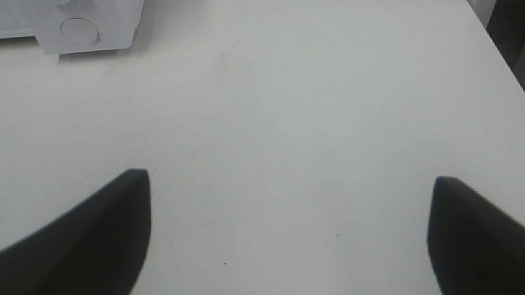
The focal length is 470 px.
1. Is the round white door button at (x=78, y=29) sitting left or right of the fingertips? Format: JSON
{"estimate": "left"}
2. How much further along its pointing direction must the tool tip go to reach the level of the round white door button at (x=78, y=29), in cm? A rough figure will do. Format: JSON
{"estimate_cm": 38}
